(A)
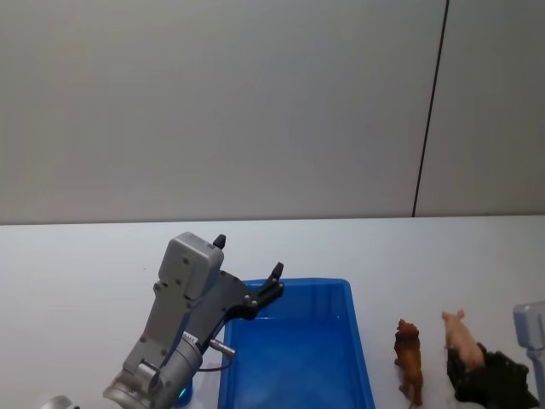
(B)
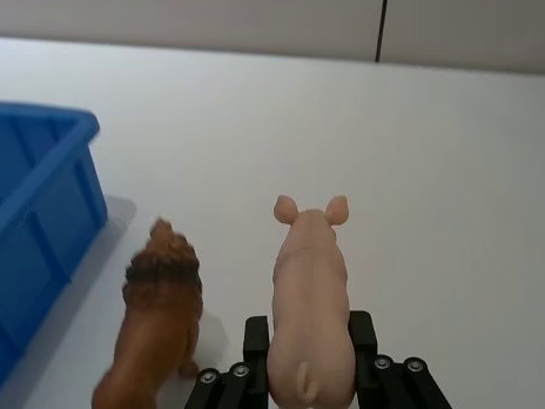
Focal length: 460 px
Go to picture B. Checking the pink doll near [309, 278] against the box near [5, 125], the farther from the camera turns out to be the box.
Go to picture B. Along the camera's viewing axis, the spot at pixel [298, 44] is 19.6 in out.
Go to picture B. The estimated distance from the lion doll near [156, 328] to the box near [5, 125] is 6.9 in.
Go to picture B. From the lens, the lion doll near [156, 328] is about 7.4 in away.
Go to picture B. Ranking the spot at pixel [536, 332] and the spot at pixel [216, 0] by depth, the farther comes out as the spot at pixel [216, 0].
